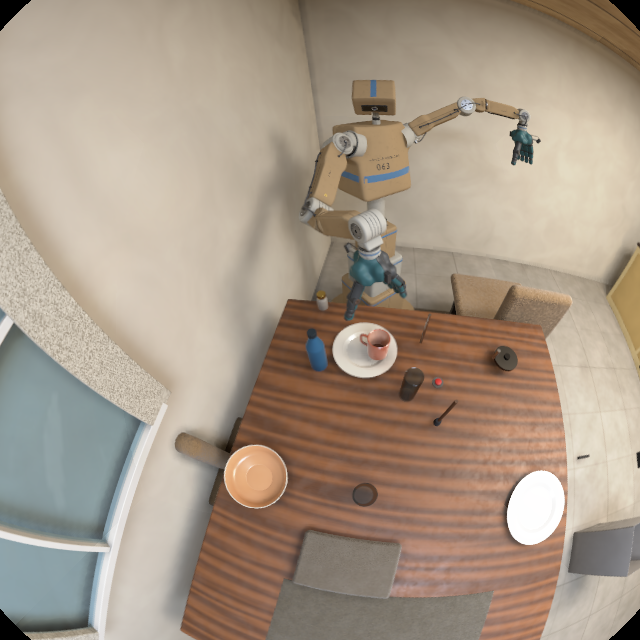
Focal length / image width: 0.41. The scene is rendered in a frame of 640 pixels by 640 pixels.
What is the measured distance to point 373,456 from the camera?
76.9 centimetres

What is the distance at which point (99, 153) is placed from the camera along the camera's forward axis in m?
0.358

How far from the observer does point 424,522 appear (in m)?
0.597

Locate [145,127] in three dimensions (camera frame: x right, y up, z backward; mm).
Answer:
(-476, 525, -455)

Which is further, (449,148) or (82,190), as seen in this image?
(449,148)

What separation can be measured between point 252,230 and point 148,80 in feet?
2.712

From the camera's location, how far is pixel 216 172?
2.672 feet

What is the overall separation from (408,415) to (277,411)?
1.562 feet

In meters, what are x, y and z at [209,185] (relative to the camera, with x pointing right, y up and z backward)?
(-0.400, 0.487, -0.796)

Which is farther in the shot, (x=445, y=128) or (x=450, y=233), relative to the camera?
(x=450, y=233)

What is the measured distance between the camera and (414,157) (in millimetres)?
1879

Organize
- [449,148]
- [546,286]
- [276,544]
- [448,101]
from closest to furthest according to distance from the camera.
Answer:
1. [276,544]
2. [448,101]
3. [449,148]
4. [546,286]

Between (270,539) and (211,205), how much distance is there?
1171 mm

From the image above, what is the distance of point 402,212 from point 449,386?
6.581 feet

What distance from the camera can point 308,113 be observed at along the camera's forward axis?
5.267 feet

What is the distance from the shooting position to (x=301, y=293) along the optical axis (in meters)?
2.010

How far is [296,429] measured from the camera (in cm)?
86.2

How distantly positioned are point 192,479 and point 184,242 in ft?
2.941

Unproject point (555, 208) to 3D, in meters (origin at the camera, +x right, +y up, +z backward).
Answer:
(2.396, 1.134, -1.693)

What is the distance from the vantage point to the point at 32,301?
0.808 ft

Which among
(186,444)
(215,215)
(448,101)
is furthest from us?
(448,101)

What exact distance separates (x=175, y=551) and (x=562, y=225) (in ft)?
12.793

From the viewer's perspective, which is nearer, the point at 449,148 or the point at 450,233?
the point at 449,148
